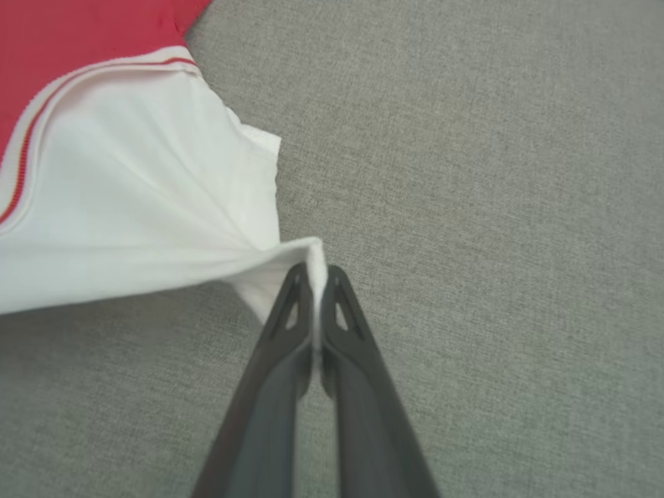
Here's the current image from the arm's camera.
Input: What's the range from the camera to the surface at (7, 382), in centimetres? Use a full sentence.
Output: The camera sees the surface at (7, 382) at a depth of 13.0cm.
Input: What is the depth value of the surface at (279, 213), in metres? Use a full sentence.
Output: The z-distance from the camera to the surface at (279, 213) is 0.172m.
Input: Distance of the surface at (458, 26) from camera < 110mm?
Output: No
